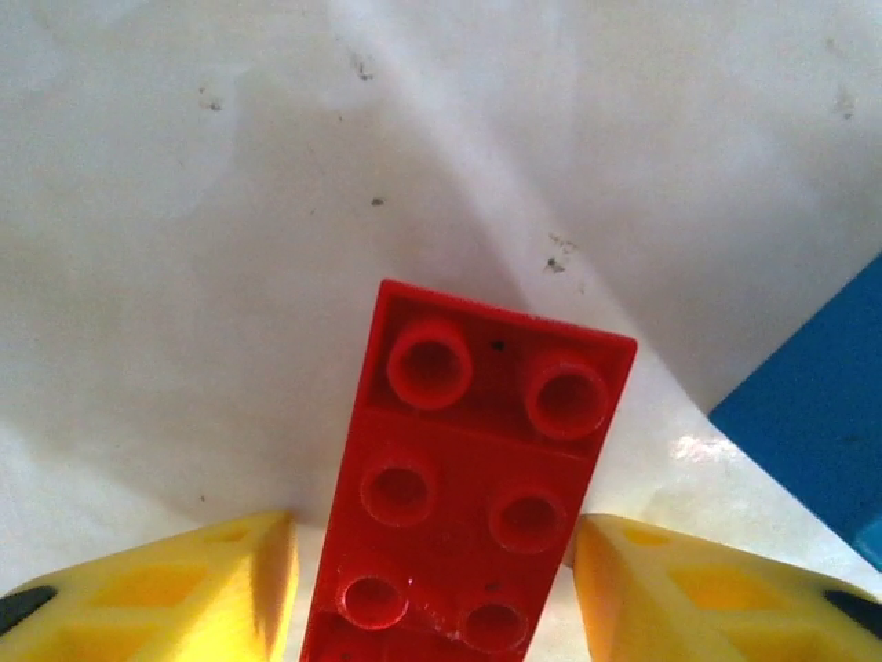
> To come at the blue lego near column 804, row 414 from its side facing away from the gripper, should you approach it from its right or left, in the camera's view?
Right.
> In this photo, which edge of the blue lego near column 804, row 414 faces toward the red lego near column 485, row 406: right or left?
Left.
